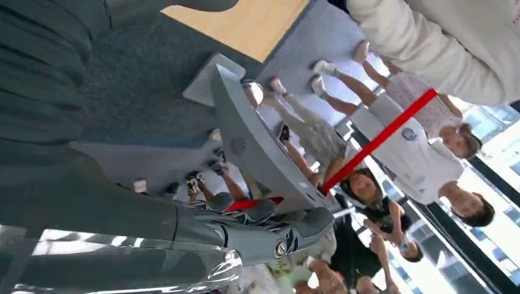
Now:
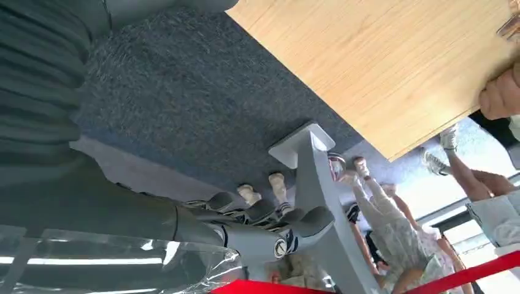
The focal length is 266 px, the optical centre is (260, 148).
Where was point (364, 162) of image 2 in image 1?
[278, 80]
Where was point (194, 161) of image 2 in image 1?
[109, 127]
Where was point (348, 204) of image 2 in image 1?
[277, 125]
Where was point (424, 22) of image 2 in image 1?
out of view
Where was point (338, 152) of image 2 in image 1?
[252, 77]
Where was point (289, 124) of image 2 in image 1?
[193, 61]
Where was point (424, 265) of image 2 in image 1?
[343, 152]
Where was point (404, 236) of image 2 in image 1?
[324, 133]
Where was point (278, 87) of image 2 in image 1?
[166, 25]
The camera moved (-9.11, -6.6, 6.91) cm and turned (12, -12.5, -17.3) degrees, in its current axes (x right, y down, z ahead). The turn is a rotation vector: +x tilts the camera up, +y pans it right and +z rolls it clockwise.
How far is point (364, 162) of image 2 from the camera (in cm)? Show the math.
Match in image 1: (278, 80)
Lens distortion: small
With the camera's turn undone = (278, 80) rotated by (-12, 12.5, 17.3) degrees = (348, 152)
Shift in x = 348 - 364 = -16 px
Pixels from centre = 348 - 260 = 88 px
Depth = (focal length × move right - pixels from centre × move ahead) / shift = (266 × (-9.11) - 88 × 6.91) / (-16) = (-2423.26 - 608.08) / (-16) = -3031.34 / (-16) = 189.5 cm
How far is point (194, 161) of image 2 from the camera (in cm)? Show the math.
Match in image 1: (109, 127)
Lens distortion: small
With the camera's turn undone = (109, 127) rotated by (-12, 12.5, 17.3) degrees = (182, 150)
Shift in x = 182 - 194 = -12 px
Pixels from centre = 182 - 260 = -78 px
Depth = (focal length × move right - pixels from centre × move ahead) / shift = (266 × (-9.11) - (-78) × 6.91) / (-12) = (-2423.26 - (-538.98)) / (-12) = -1884.28 / (-12) = 157.0 cm
